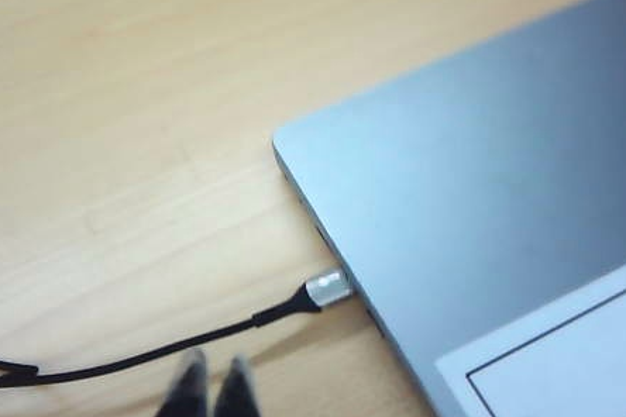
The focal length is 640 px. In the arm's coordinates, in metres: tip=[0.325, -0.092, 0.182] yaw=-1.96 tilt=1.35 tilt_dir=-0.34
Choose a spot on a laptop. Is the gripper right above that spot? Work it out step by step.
Laptop: at (544, 212)
Where the gripper would land: below the image
Gap right in the image ≈ 0.092 m
Gap up in the image ≈ 0.124 m
Image right, in the arm's axes = (cos(yaw), sin(yaw)) = (cos(-1.96), sin(-1.96)) = (-0.379, -0.925)
Image up, in the arm's axes = (-sin(yaw), cos(yaw)) = (0.925, -0.379)
Move = gap right × image right + gap up × image up = 0.092 × (-0.379, -0.925) + 0.124 × (0.925, -0.379) = (0.080, -0.132) m
New position = tip + move = (0.325, -0.092) + (0.080, -0.132) = (0.405, -0.224) m
Length of the move = √(0.080² + (-0.132)²) = 0.154 m
Lined up (within 0.02 m)? 0.154 ≥ 0.02, so no
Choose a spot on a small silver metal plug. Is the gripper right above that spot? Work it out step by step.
Small silver metal plug: at (327, 288)
Where the gripper would land: below the image
Gap right in the image ≈ 0.004 m
Gap up in the image ≈ 0.102 m
Image right, in the arm's axes = (cos(yaw), sin(yaw)) = (cos(-1.96), sin(-1.96)) = (-0.379, -0.925)
Image up, in the arm's axes = (-sin(yaw), cos(yaw)) = (0.925, -0.379)
Move = gap right × image right + gap up × image up = 0.004 × (-0.379, -0.925) + 0.102 × (0.925, -0.379) = (0.093, -0.042) m
New position = tip + move = (0.325, -0.092) + (0.093, -0.042) = (0.418, -0.134) m
Length of the move = √(0.093² + (-0.042)²) = 0.102 m
Lined up (within 0.02 m)? 0.102 ≥ 0.02, so no
